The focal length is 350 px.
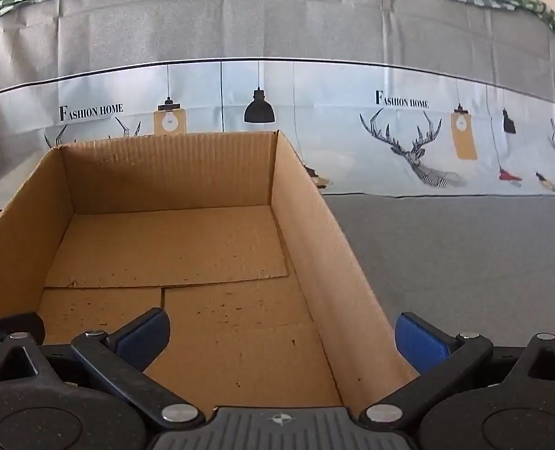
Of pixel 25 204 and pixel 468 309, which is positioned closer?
pixel 25 204

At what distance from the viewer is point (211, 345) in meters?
0.275

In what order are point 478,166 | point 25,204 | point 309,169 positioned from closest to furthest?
point 25,204
point 309,169
point 478,166

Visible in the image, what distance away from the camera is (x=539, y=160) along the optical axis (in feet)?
2.306

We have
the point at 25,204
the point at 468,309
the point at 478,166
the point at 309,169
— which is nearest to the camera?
the point at 25,204

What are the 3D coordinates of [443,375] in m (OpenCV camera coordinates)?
(0.037, 0.034, 0.066)

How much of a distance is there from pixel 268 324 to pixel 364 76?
0.536 m

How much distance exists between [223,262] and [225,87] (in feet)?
1.231

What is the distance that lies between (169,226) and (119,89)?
335 millimetres

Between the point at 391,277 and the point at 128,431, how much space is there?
1.231 ft

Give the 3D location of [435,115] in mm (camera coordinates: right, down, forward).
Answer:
(339, -239, 664)

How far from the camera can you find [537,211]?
549 mm

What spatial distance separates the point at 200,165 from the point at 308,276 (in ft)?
0.622

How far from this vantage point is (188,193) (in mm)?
418

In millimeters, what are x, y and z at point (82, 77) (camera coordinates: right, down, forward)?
(-361, -274, 525)

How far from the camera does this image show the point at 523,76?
692mm

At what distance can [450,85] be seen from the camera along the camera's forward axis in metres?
0.657

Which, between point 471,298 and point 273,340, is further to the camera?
point 471,298

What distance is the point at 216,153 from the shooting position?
393 mm

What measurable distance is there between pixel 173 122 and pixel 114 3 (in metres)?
0.266

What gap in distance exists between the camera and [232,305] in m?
0.312

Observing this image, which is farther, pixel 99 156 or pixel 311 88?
pixel 311 88

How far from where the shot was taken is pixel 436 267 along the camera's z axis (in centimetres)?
40.4
